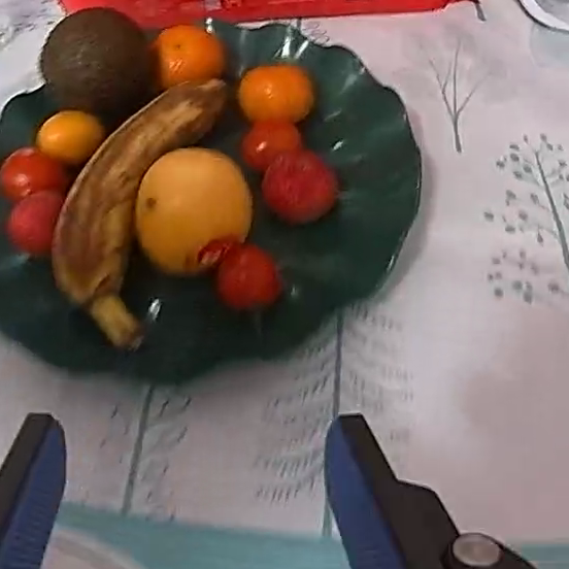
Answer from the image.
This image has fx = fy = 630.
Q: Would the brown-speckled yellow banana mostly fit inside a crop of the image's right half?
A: no
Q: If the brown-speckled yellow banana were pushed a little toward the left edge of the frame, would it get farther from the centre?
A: yes
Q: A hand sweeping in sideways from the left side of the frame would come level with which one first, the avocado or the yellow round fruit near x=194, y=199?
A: the avocado
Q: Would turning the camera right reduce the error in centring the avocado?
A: no
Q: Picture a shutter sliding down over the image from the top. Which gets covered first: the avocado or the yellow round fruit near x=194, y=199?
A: the avocado
